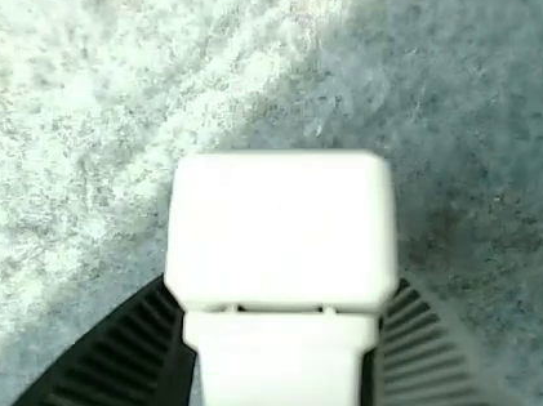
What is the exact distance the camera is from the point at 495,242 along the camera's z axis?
16.4 cm

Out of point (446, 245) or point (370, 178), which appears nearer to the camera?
point (370, 178)

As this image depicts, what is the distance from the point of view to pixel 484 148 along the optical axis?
0.490ft

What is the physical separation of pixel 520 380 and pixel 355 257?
120mm

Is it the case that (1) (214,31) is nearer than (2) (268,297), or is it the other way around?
(2) (268,297)

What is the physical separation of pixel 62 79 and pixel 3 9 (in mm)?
19

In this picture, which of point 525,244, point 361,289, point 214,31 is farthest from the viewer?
point 525,244

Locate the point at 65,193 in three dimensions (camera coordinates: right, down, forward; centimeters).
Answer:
(-5.5, -0.2, 15.5)

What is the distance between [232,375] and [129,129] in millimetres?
71

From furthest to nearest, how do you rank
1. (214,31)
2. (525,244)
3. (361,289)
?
(525,244)
(214,31)
(361,289)

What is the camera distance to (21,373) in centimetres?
18.8

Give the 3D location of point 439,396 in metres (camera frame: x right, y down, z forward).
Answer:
(0.025, 0.029, 0.088)

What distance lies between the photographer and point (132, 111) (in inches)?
5.62

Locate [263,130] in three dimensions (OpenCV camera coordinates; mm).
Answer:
(-2, -18, 146)

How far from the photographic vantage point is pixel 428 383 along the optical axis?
0.297 ft

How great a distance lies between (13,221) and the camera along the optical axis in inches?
6.26

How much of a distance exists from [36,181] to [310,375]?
0.093m

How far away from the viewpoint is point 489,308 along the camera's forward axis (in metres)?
0.176

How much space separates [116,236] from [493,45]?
108mm

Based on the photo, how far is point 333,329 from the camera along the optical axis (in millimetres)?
101

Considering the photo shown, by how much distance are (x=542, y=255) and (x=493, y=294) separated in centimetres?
1.8

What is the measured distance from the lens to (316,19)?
0.132 meters

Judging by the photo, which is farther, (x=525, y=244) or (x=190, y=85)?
(x=525, y=244)
